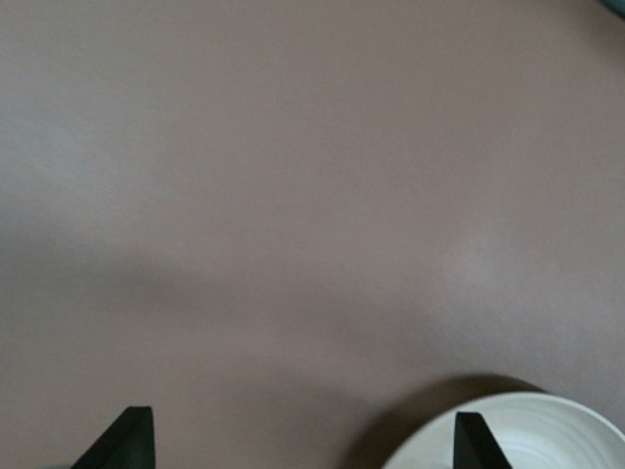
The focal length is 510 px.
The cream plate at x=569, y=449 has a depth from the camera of 296 mm.
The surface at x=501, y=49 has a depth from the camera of 310 mm.
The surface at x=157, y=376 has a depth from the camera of 286 mm.
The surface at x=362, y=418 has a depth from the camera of 299 mm.
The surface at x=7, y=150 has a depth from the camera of 277 mm.
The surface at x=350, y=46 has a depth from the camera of 299 mm.
